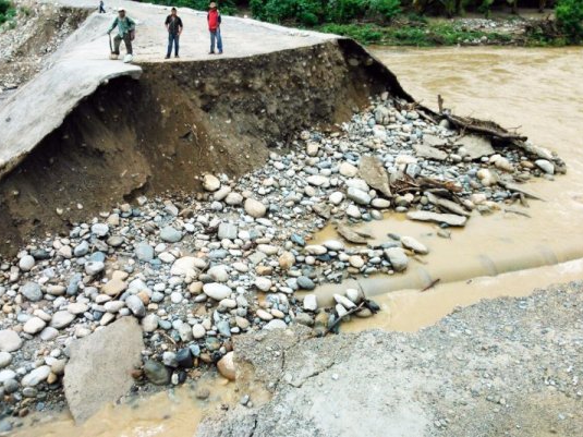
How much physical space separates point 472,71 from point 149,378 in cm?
1561

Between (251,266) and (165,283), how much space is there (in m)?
1.08

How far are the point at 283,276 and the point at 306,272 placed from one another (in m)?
0.30

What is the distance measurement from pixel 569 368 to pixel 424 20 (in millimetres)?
22323

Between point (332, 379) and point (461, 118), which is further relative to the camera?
point (461, 118)

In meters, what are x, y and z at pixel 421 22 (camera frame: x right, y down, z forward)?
(6.18, -9.34, 24.02)

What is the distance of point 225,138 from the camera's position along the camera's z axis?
8.13m

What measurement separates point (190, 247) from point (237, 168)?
6.22 feet

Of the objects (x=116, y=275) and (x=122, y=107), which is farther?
(x=122, y=107)

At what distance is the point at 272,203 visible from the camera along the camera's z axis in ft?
25.0

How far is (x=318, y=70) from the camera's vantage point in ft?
31.4

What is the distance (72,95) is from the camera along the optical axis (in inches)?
265

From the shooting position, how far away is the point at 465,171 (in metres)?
9.04

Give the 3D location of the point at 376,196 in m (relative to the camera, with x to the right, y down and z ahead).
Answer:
(1.37, -0.35, 8.15)

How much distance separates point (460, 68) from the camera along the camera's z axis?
57.4ft

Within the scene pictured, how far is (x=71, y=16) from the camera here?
15.3m

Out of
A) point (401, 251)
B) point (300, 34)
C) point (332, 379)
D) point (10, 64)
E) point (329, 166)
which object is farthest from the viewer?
point (10, 64)

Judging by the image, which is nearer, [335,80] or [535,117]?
[335,80]

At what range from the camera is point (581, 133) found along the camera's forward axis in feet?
37.8

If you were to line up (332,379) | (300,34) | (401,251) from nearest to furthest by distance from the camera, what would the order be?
(332,379) → (401,251) → (300,34)

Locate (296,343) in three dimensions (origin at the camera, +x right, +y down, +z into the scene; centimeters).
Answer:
(6, 134, 541)

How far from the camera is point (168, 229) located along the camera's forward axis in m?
6.74

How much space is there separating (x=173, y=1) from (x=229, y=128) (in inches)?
695
